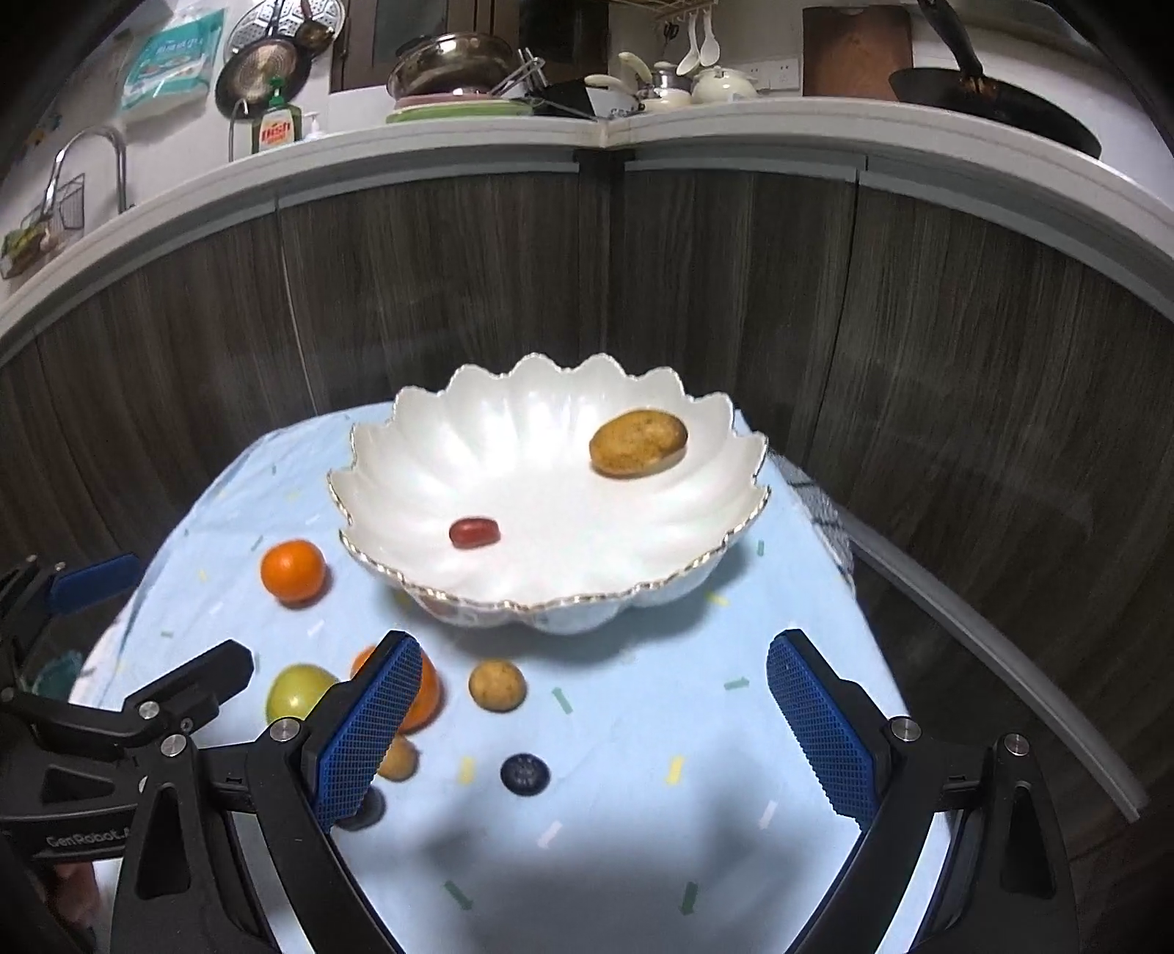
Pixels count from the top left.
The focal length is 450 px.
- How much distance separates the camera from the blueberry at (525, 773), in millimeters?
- Looks like 172 millimeters.
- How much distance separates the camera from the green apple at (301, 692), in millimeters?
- Looks like 161 millimeters.
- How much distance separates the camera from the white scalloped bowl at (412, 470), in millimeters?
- Looks like 330 millimeters.
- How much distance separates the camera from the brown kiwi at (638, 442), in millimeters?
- Looks like 335 millimeters.
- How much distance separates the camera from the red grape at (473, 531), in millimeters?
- Looks like 285 millimeters.
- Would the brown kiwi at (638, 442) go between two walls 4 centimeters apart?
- no
